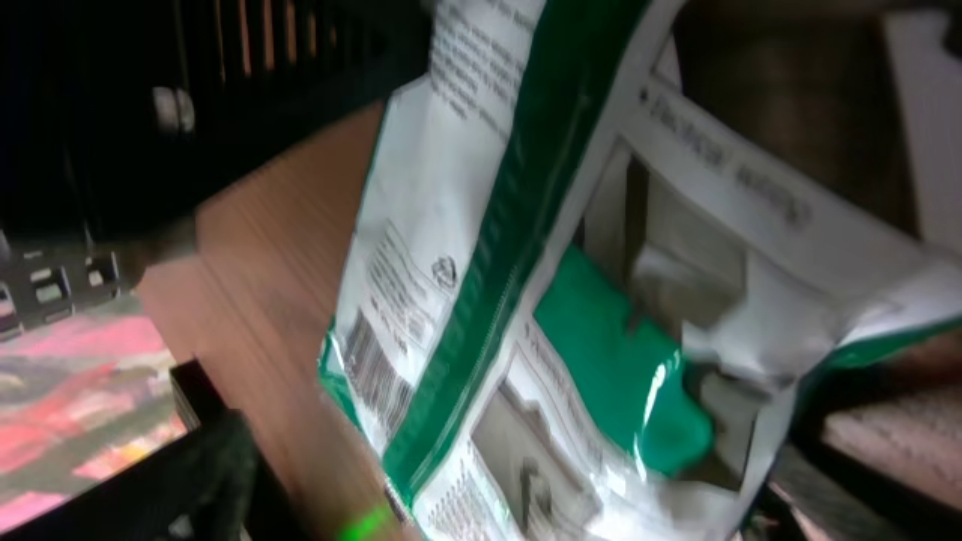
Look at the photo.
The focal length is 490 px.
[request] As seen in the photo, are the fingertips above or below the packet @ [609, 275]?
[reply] below
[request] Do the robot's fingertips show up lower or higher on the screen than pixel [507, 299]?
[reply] lower
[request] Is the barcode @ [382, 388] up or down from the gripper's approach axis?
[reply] down
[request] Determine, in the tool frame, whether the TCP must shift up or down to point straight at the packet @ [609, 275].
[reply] up
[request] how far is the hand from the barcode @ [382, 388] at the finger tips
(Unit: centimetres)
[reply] 6.2
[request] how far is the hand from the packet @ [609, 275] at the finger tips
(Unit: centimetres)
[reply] 4.2
